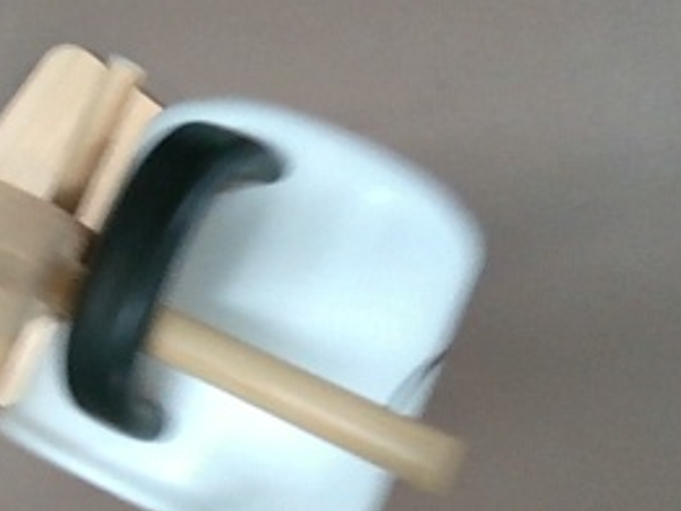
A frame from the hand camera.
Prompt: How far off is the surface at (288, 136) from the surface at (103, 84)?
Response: Approximately 28.5 centimeters.

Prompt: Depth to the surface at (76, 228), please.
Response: Around 17.7 centimeters.

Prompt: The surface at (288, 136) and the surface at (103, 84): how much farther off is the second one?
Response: by 26.0 centimeters

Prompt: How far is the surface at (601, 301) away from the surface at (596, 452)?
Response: Straight line: 7.7 centimeters.

